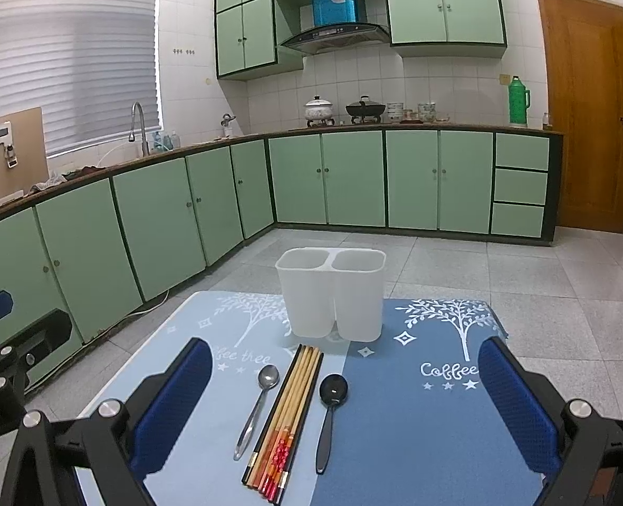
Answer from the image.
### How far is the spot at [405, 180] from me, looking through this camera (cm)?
roughly 207.6 centimeters

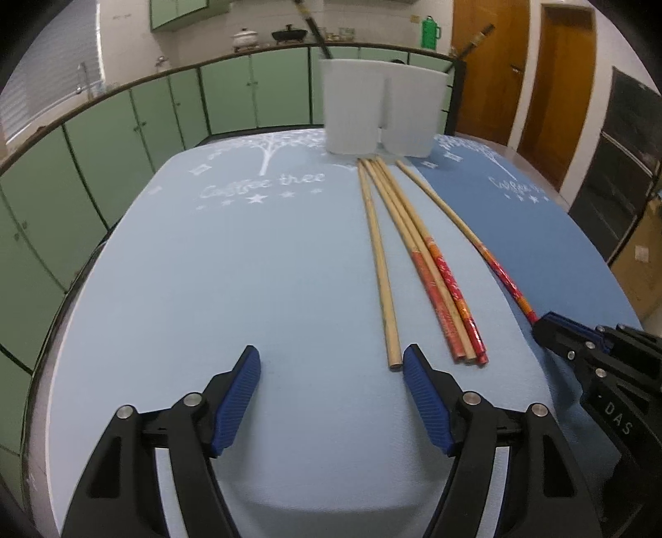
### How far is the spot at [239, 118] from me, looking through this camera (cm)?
roughly 174.1 centimeters

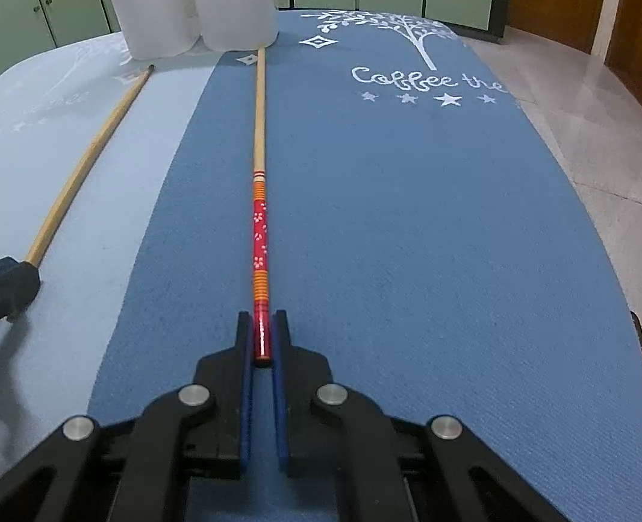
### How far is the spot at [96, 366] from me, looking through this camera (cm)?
roughly 11.4 centimeters

